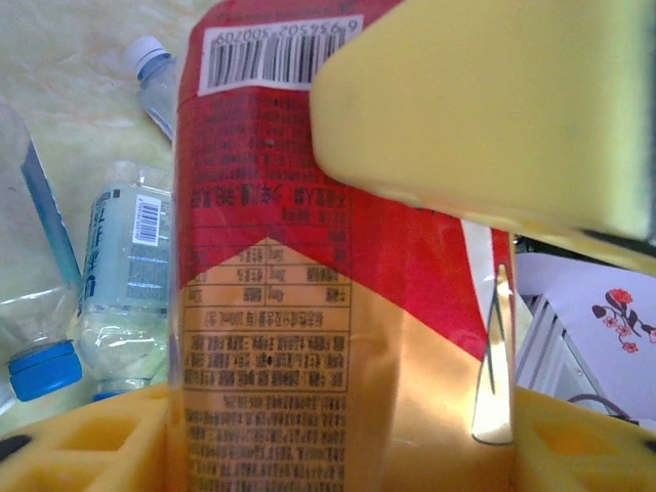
Am I right that point (x=223, y=372) is closer to the camera than point (x=638, y=127), or not? (Y/N) Answer: N
Tell me the distance from the camera to point (x=252, y=66). A rough figure will do. Tell me briefly. Answer: Point (x=252, y=66) is at a depth of 0.06 m.
whats closer to the camera point (x=619, y=388) or point (x=272, y=26)
Use a full sentence. Answer: Measured from the camera, the closer of point (x=619, y=388) and point (x=272, y=26) is point (x=272, y=26).
Distance between point (x=638, y=127) and point (x=252, y=66) please
A rough figure will do. Use a full sentence. Answer: The vector from point (x=638, y=127) to point (x=252, y=66) has a length of 0.05 m.
Order point (x=534, y=308) and point (x=215, y=166) by distance to the camera: which is closest? Use a full sentence. Answer: Between point (x=534, y=308) and point (x=215, y=166), the one more in the foreground is point (x=215, y=166).
Point (x=215, y=166) to point (x=534, y=308), how far? A rough figure will do. Tell me briefly. Answer: As the crow flies, point (x=215, y=166) to point (x=534, y=308) is 0.71 m.
Checking: how far is point (x=619, y=388) from point (x=272, y=26)? A rough figure will do. Use a full sentence. Answer: The actual distance between point (x=619, y=388) and point (x=272, y=26) is close to 0.83 m.
